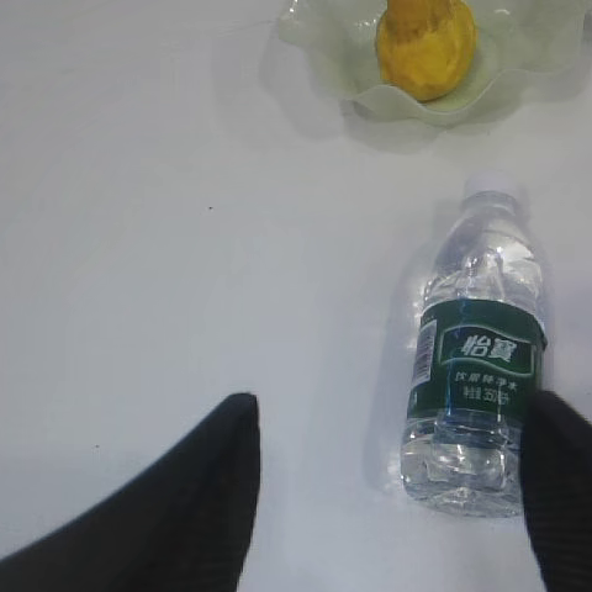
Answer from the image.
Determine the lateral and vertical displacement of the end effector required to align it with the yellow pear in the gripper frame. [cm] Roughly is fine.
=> Right: 3 centimetres / up: 7 centimetres
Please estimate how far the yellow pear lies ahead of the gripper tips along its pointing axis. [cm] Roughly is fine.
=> Around 31 centimetres
